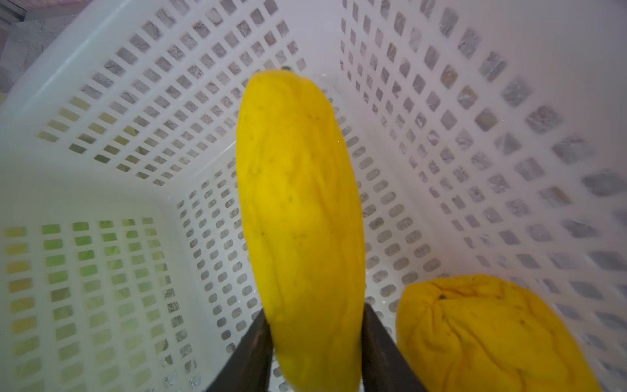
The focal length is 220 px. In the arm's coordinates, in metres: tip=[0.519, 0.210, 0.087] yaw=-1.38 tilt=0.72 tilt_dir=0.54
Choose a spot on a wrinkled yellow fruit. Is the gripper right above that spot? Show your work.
Wrinkled yellow fruit: at (299, 196)
Where the gripper would land: (312, 316)
Error right in the picture: about 0.008 m (measured in the arm's xy plane; from this camera angle, the point appears left of the landing spot)
Error up in the picture: about 0.041 m
Picture right, in the arm's axes = (cos(yaw), sin(yaw)) = (cos(-1.38), sin(-1.38)) = (0.190, -0.982)
Picture up, in the arm's axes = (-sin(yaw), cos(yaw)) = (0.982, 0.190)
Move = error right * picture right + error up * picture up = 0.008 * (0.190, -0.982) + 0.041 * (0.982, 0.190) = (0.042, 0.000) m
New position = tip + move = (0.519, 0.210) + (0.042, 0.000) = (0.561, 0.210) m
Distance to move = sqrt(0.042^2 + 0.000^2) = 0.042 m
Lined up (within 0.02 m)? 0.042 >= 0.02, so no
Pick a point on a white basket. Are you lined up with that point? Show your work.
White basket: at (477, 95)
Where the gripper would land: (312, 316)
Error right in the picture: about 0.066 m
Error up in the picture: about 0.076 m
Picture right, in the arm's axes = (cos(yaw), sin(yaw)) = (cos(-1.38), sin(-1.38)) = (0.190, -0.982)
Picture up, in the arm's axes = (-sin(yaw), cos(yaw)) = (0.982, 0.190)
Move = error right * picture right + error up * picture up = 0.066 * (0.190, -0.982) + 0.076 * (0.982, 0.190) = (0.087, -0.050) m
New position = tip + move = (0.519, 0.210) + (0.087, -0.050) = (0.606, 0.160) m
Distance to move = sqrt(0.087^2 + (-0.050)^2) = 0.100 m
Lined up (within 0.02 m)? 0.100 >= 0.02, so no
